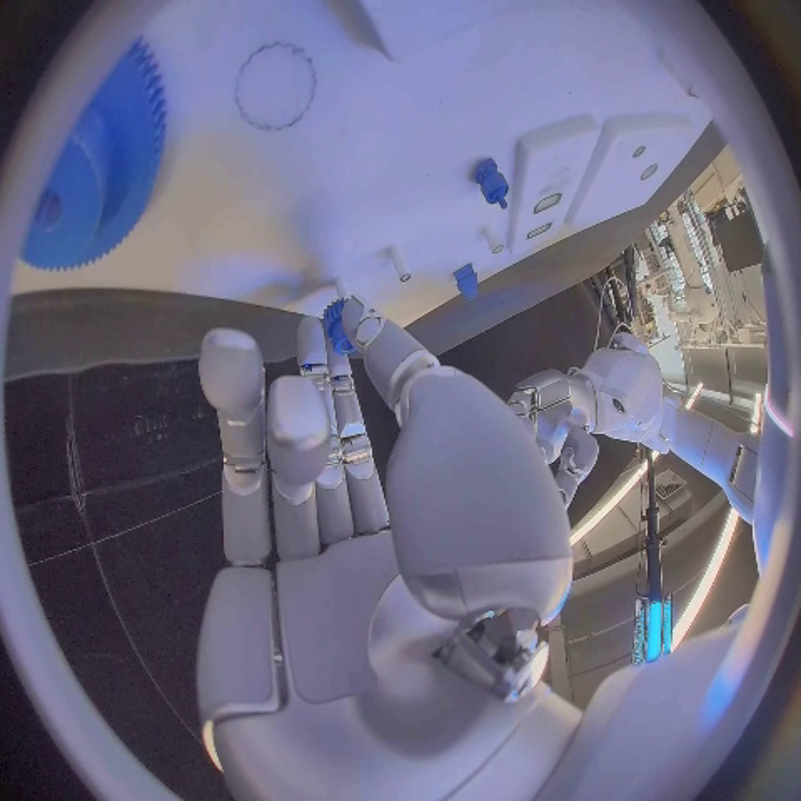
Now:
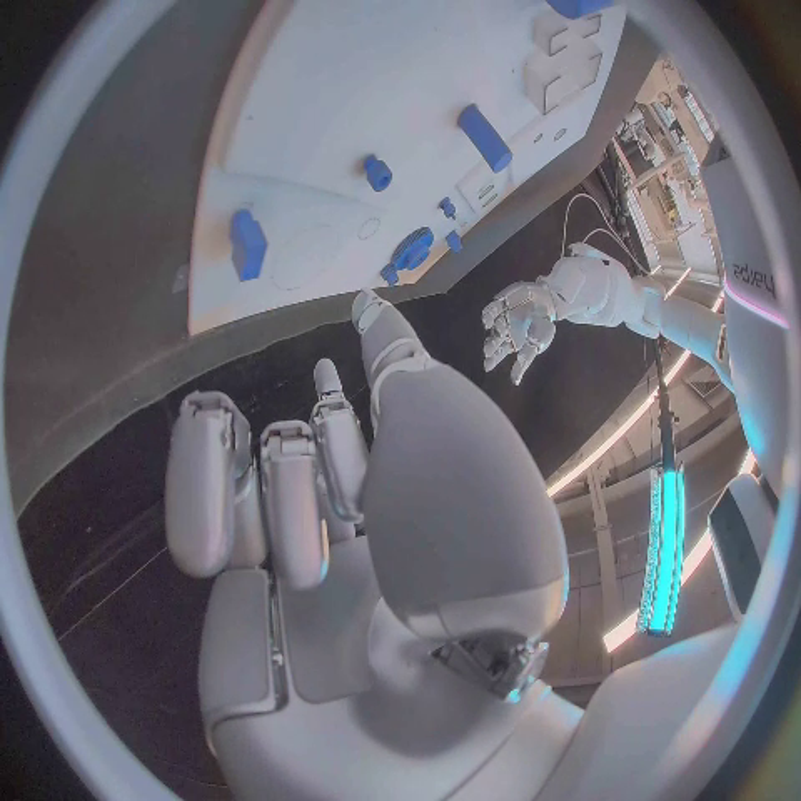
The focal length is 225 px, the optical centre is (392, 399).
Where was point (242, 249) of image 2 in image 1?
moved
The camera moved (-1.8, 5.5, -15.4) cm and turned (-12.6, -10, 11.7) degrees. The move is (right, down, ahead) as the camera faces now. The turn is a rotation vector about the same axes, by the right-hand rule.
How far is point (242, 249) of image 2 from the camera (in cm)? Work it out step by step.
Same point in image 1: it moved, so can't triangulate
Estimated depth ≈ 8.4 cm
